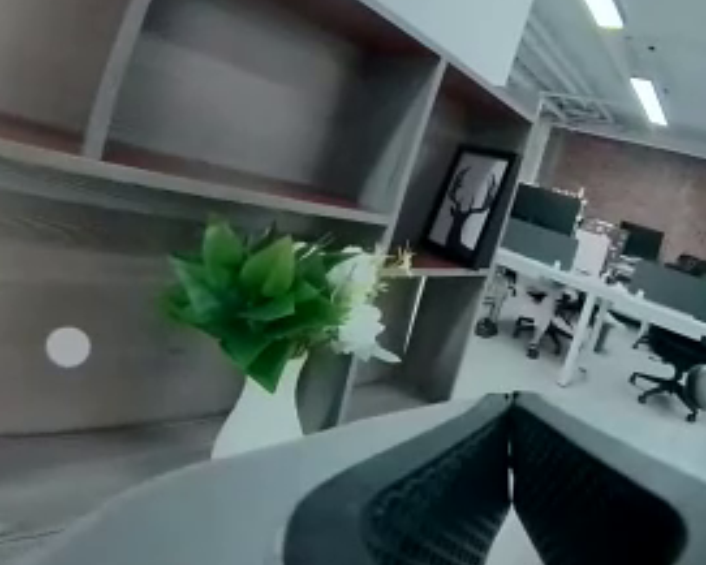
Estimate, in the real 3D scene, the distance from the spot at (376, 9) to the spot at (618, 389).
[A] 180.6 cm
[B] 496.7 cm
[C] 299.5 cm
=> C
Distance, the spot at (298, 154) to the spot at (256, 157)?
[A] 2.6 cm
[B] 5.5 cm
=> B
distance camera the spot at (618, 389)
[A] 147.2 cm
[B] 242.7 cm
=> B
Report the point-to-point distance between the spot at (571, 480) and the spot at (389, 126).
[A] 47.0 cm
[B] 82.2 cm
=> A
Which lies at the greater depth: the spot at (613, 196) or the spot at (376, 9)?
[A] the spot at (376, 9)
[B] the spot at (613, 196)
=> B
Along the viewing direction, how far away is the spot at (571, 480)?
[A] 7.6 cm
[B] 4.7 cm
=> A
